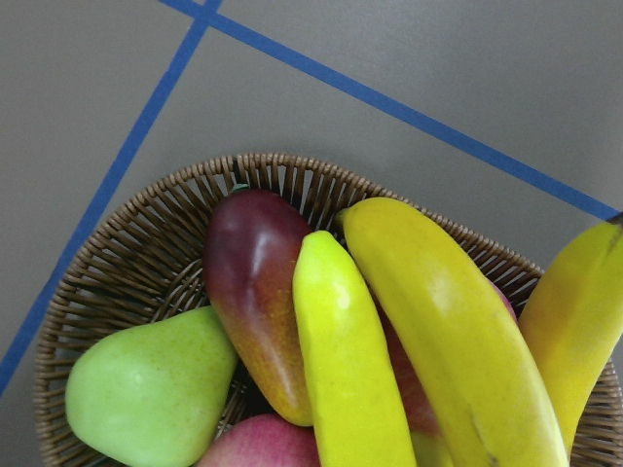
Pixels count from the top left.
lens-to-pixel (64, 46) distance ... 28.6 centimetres
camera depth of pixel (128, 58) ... 28.7 centimetres
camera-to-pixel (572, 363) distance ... 20.1 centimetres
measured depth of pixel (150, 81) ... 28.6 centimetres
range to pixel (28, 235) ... 27.7 centimetres
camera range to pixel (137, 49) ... 28.7 centimetres
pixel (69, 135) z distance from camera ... 28.2 centimetres
